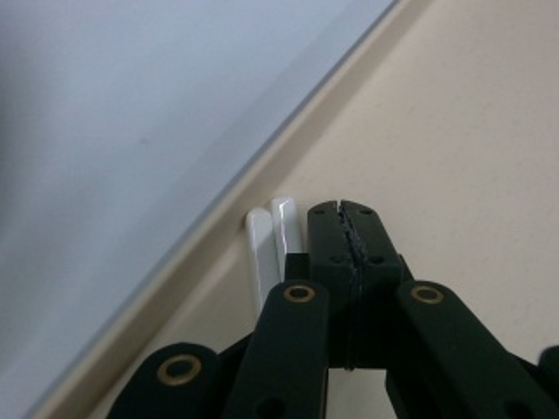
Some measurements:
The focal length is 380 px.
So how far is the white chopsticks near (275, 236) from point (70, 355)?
around 6 centimeters
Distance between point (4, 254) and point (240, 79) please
around 9 centimeters
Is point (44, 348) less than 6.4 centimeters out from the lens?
no
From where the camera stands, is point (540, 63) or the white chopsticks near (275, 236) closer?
the white chopsticks near (275, 236)
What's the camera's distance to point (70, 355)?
around 10 centimeters
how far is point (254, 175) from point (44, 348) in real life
around 7 centimeters
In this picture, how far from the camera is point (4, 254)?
around 11 centimeters
